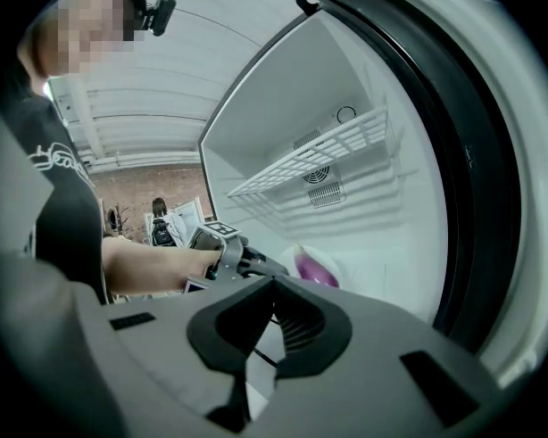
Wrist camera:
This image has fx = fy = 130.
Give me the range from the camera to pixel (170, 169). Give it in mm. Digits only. 2288
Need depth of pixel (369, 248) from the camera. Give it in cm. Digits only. 29
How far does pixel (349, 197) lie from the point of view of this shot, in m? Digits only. 0.30
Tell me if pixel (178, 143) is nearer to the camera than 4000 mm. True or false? true
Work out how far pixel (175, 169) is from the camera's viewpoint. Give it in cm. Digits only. 237
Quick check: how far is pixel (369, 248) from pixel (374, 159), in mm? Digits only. 210
